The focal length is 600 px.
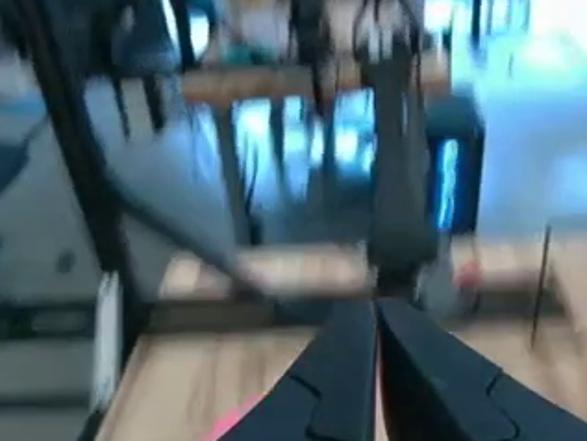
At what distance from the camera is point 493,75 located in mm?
3869

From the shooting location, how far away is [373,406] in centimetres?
6.7

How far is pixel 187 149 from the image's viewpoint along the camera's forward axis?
2038mm

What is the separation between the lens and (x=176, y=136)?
2002 mm

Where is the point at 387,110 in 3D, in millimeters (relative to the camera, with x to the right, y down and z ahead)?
(120, -139, 757)

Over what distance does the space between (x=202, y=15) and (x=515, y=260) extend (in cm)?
160.0

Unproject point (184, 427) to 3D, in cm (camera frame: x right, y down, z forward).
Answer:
(-12.6, 24.0, 71.0)

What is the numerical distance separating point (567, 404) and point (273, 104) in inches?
50.16

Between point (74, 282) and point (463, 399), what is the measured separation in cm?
222.5

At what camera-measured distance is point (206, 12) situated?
2.100 meters

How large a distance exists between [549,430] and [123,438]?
0.723 meters

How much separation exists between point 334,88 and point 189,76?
17.51 inches

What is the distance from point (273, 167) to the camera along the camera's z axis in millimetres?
2362

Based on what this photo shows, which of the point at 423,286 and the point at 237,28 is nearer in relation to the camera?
the point at 423,286

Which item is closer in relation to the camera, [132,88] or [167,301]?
[167,301]

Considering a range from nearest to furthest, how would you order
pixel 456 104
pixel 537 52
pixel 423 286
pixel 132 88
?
pixel 423 286 → pixel 132 88 → pixel 456 104 → pixel 537 52

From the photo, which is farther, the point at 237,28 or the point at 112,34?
the point at 237,28

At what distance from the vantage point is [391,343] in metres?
0.090

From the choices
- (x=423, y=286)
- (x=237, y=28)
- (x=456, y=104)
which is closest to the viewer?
(x=423, y=286)

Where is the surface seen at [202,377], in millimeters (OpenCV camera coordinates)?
(-114, 199, 776)

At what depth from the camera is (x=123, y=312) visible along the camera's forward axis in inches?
31.96

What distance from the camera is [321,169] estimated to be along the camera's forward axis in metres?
2.287
